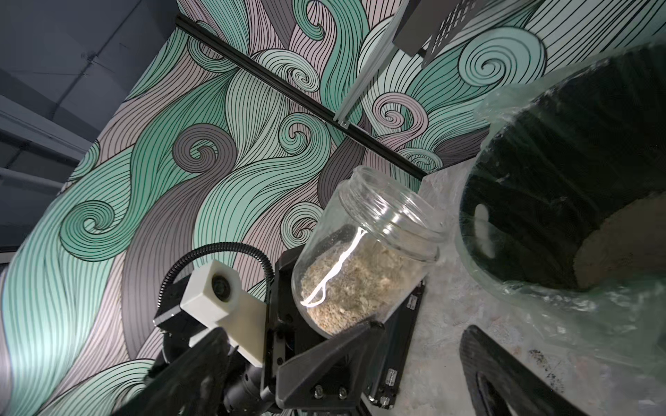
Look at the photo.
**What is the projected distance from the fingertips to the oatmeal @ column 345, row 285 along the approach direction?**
5.6cm ahead.

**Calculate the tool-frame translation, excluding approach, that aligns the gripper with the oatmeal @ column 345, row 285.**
It's 0.3cm to the right and 2.7cm down.

